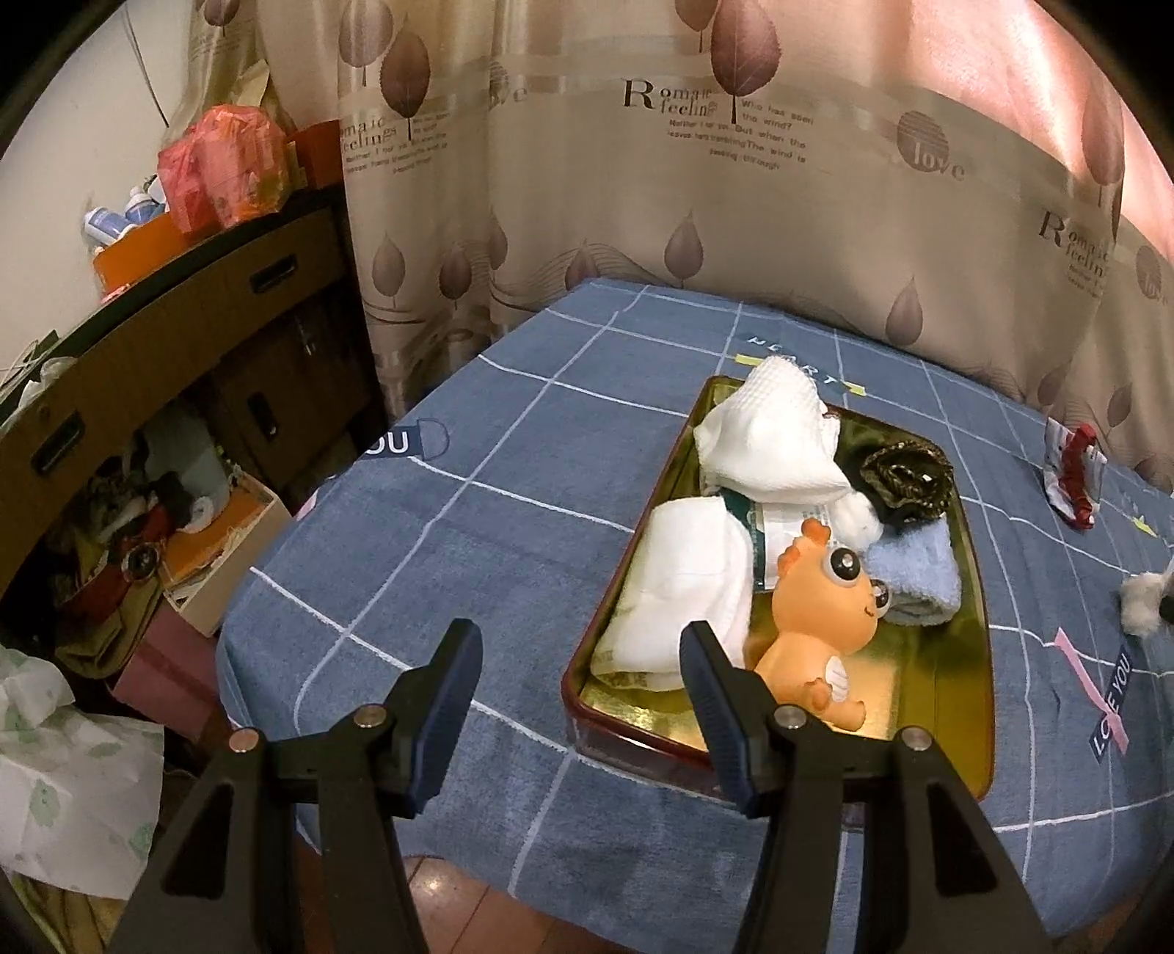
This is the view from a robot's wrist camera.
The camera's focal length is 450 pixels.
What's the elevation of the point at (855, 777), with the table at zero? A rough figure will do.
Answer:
The point at (855, 777) is 112 millimetres above the table.
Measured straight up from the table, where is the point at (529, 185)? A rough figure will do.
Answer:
Measured up from the table, the point at (529, 185) is at 142 millimetres.
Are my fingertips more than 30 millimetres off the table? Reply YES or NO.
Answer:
YES
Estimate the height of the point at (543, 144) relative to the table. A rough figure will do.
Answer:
The point at (543, 144) is 200 millimetres above the table.
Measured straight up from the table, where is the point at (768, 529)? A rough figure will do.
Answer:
Relative to the table, the height of the point at (768, 529) is 35 millimetres.
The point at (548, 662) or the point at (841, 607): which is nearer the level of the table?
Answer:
The one that's lower is the point at (548, 662).
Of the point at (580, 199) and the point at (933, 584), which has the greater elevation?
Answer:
The one that's higher is the point at (580, 199).
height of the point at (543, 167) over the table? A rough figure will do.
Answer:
Relative to the table, the height of the point at (543, 167) is 167 millimetres.
